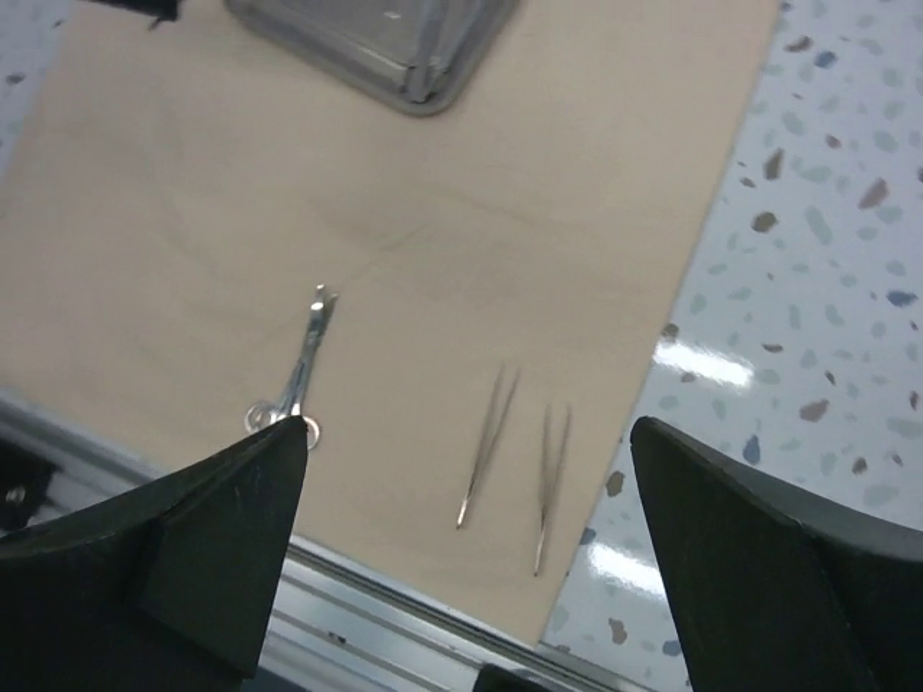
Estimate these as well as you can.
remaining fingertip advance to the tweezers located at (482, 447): 15 cm
